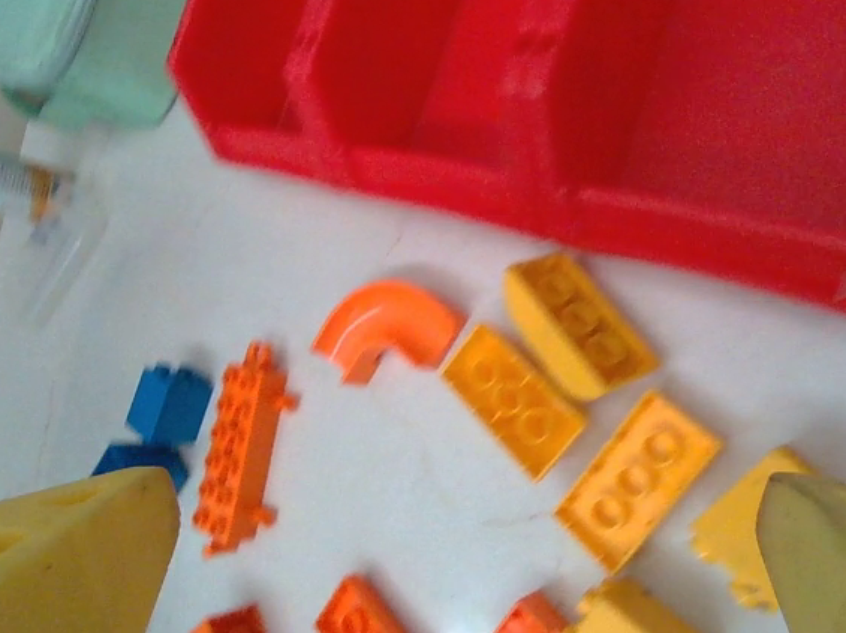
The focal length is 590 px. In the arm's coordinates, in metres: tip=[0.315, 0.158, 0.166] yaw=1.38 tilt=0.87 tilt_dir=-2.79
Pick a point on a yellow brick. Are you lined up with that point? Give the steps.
Yellow brick: pixel (511, 397)
Where the gripper would land if lowered straight down: (673, 466)
Gap right in the picture ≈ -0.060 m
Gap up in the picture ≈ 0.026 m
Picture right, in the arm's axes = (cos(yaw), sin(yaw)) = (cos(1.38), sin(1.38)) = (0.190, 0.982)
Picture up, in the arm's axes = (-sin(yaw), cos(yaw)) = (-0.982, 0.190)
Move = gap right · picture right + gap up · picture up = -0.060 · (0.190, 0.982) + 0.026 · (-0.982, 0.190) = (-0.037, -0.054) m
Goal = tip + move = (0.315, 0.158) + (-0.037, -0.054) = (0.278, 0.104) m
Length of the move = √((-0.037)² + (-0.054)²) = 0.065 m
Lined up (within 0.02 m)? 0.065 ≥ 0.02, so no
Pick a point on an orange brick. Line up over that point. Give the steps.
Orange brick: pixel (231, 512)
Where the gripper would land if lowered straight down: (673, 466)
Gap right in the picture ≈ -0.234 m
Gap up in the picture ≈ -0.032 m
Picture right, in the arm's axes = (cos(yaw), sin(yaw)) = (cos(1.38), sin(1.38)) = (0.190, 0.982)
Picture up, in the arm's axes = (-sin(yaw), cos(yaw)) = (-0.982, 0.190)
Move = gap right · picture right + gap up · picture up = -0.234 · (0.190, 0.982) + (-0.032) · (-0.982, 0.190) = (-0.013, -0.236) m
Goal = tip + move = (0.315, 0.158) + (-0.013, -0.236) = (0.302, -0.078) m
Length of the move = √((-0.013)² + (-0.236)²) = 0.236 m
Lined up to begin with (within 0.02 m)? 0.236 ≥ 0.02, so no
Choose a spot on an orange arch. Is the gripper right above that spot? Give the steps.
Orange arch: pixel (388, 315)
Where the gripper would land if lowered straight down: (673, 466)
Gap right in the picture ≈ -0.131 m
Gap up in the picture ≈ 0.068 m
Picture right, in the arm's axes = (cos(yaw), sin(yaw)) = (cos(1.38), sin(1.38)) = (0.190, 0.982)
Picture up, in the arm's axes = (-sin(yaw), cos(yaw)) = (-0.982, 0.190)
Move = gap right · picture right + gap up · picture up = -0.131 · (0.190, 0.982) + 0.068 · (-0.982, 0.190) = (-0.092, -0.116) m
Goal = tip + move = (0.315, 0.158) + (-0.092, -0.116) = (0.223, 0.042) m
Length of the move = √((-0.092)² + (-0.116)²) = 0.148 m
Lined up (within 0.02 m)? 0.148 ≥ 0.02, so no
